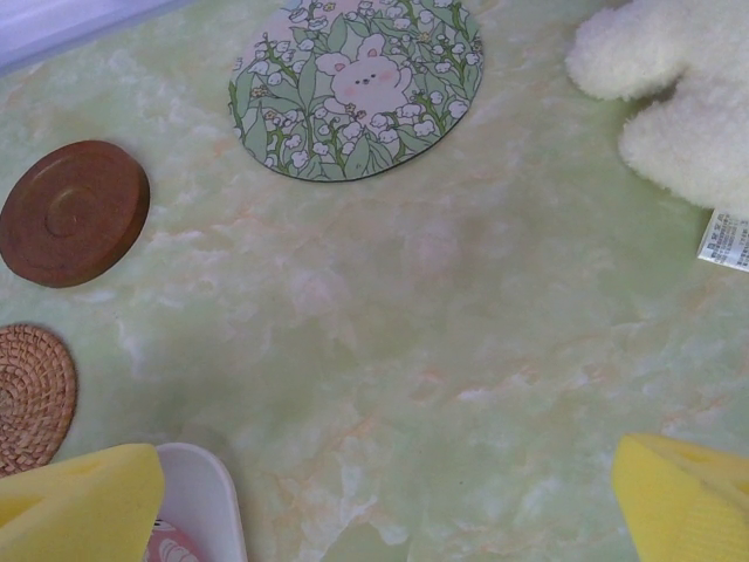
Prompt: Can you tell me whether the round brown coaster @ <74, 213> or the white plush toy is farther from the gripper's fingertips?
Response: the round brown coaster

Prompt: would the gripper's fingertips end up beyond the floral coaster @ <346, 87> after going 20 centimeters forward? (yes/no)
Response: no

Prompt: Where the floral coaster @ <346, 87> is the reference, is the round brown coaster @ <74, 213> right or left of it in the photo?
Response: left

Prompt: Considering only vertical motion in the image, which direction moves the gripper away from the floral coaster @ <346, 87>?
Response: down

